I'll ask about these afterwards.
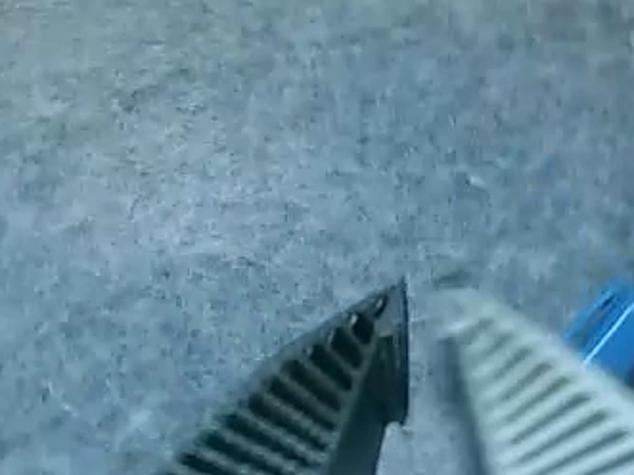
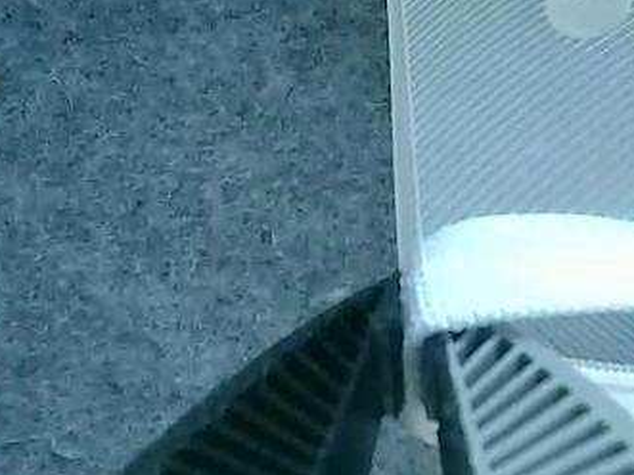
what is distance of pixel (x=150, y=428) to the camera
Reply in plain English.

In camera coordinates, pixel (x=150, y=428) has a depth of 264 millimeters.

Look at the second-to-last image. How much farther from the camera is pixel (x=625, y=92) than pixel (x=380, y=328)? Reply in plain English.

The depth of pixel (x=625, y=92) exceeds that of pixel (x=380, y=328) by 81 millimeters.

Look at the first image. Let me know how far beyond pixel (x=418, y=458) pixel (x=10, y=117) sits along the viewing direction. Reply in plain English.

Depth-wise, pixel (x=10, y=117) exceeds pixel (x=418, y=458) by 59 millimeters.

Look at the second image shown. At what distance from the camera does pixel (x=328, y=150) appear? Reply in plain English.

The z-distance from the camera to pixel (x=328, y=150) is 262 millimeters.

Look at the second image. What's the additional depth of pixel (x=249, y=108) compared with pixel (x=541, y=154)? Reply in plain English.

From the camera, pixel (x=249, y=108) is more distant than pixel (x=541, y=154) by 60 millimeters.

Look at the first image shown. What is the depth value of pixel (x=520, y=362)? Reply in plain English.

The distance from the camera to pixel (x=520, y=362) is 106 millimeters.

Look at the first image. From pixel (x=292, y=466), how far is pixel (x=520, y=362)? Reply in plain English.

A straight line from pixel (x=292, y=466) to pixel (x=520, y=362) would be 30 millimeters long.

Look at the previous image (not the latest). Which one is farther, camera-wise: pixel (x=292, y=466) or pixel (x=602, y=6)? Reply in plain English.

Ranking pixel (x=292, y=466) and pixel (x=602, y=6) by depth, the farther comes out as pixel (x=602, y=6).

